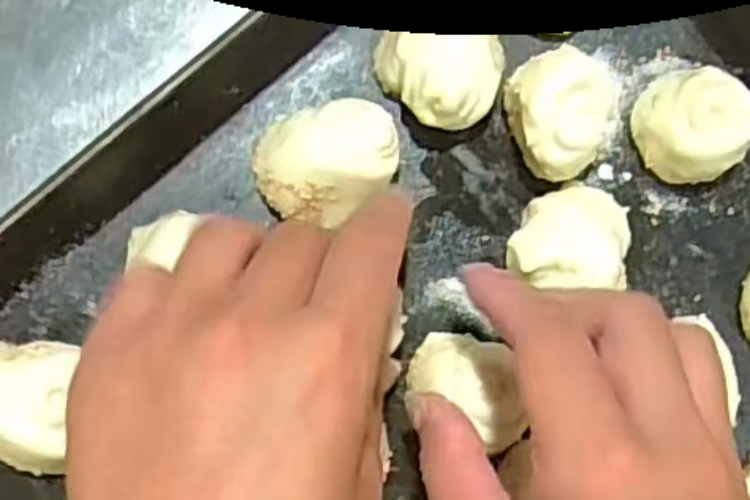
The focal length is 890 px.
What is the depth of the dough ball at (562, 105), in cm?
31.3
